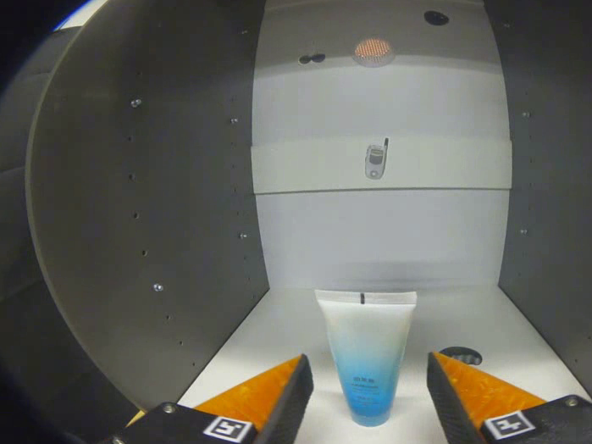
Operator: What's the as-the-crow-flies distance from the orange dotted disc at (x=373, y=51) to the smooth white-to-blue tapered tube at (x=367, y=353)? Use centimetres.
Robot: roughly 37cm
Operator: How far from the camera would you say the spot at pixel (x=295, y=254) is? Use centimetres.
Robot: About 37cm from the camera.
Operator: Tell me how far into the scene the smooth white-to-blue tapered tube at (x=367, y=353) sits, measured from the camera. Use centimetres.
Robot: Around 12cm.
Operator: Let me check the distance from the open cabinet at (x=162, y=205) to the spot at pixel (x=572, y=312). Use centimetres.
Robot: Straight line: 35cm.
Operator: The orange dotted disc at (x=373, y=51) vs the spot at pixel (x=554, y=145), which is nearer the lens?
Robot: The spot at pixel (x=554, y=145) is closer to the camera.
